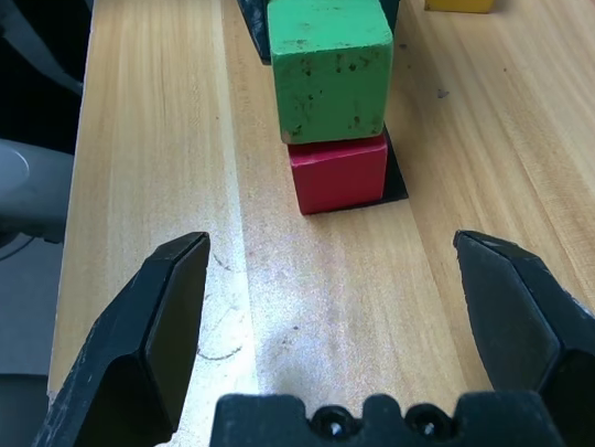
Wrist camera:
**Question:** Of the two, the red block at 338,173 and point 488,7, which one is farther back?
**Answer:** My answer is point 488,7.

**Question:** Could you figure out which of point 381,50 and point 268,299 is farther away?
**Answer:** Point 268,299 is more distant.

**Question:** Distance, point 488,7 to the red block at 338,173?
**Answer:** About 6.3 in.

**Question:** How far is it from point 268,299 over to point 192,432?
**Answer:** Straight line: 2.3 in.

**Question:** Quick one: depth of point 10,170?
**Answer:** About 16.0 in.

